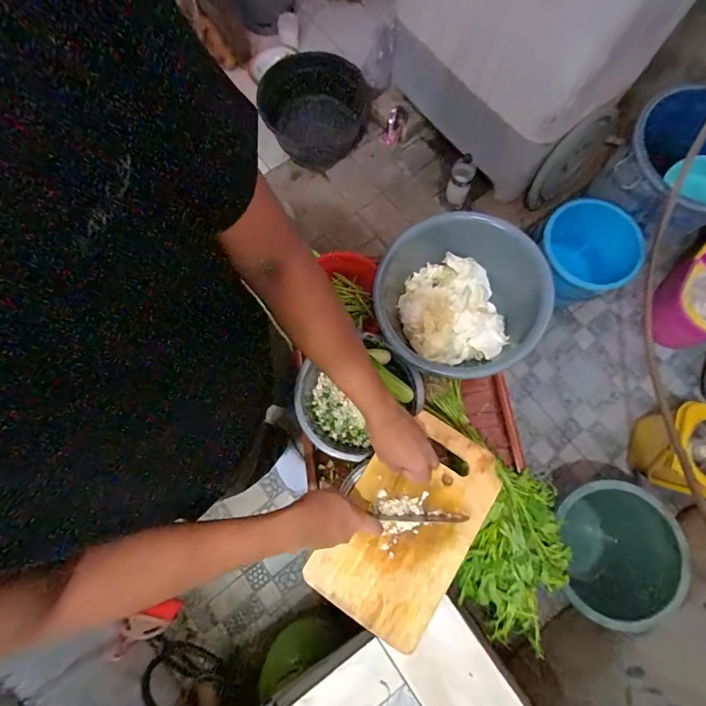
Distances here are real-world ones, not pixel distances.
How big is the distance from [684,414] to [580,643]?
0.70 metres

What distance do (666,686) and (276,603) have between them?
0.98 m

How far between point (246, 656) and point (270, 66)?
7.149 feet

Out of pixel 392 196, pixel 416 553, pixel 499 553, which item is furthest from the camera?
pixel 392 196

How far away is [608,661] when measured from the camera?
37.28 inches

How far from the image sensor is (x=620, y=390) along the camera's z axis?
1397mm

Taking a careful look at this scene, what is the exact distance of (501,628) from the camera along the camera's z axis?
69.1 centimetres

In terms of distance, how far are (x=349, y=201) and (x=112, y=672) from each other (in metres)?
1.88

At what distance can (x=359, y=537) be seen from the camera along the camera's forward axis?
1.866 feet

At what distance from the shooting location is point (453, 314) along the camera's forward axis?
756mm

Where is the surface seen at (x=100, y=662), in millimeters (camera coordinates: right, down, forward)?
(-682, 834, 1075)

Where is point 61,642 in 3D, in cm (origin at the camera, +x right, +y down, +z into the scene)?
(-78.9, 78.3, 107.7)

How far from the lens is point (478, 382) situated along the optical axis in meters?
0.82

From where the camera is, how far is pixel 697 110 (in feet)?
3.85

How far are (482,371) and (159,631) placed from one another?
1.24 meters

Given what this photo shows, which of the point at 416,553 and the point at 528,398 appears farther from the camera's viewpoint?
the point at 528,398

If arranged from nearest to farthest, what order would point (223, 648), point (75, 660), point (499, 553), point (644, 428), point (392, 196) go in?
point (499, 553)
point (75, 660)
point (223, 648)
point (644, 428)
point (392, 196)

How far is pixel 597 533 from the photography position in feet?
3.93

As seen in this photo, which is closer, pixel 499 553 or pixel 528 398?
pixel 499 553

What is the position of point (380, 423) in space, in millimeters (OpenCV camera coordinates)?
(34, 89, 503)

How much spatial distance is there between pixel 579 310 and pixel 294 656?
148.1 centimetres

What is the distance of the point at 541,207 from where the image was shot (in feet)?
4.66
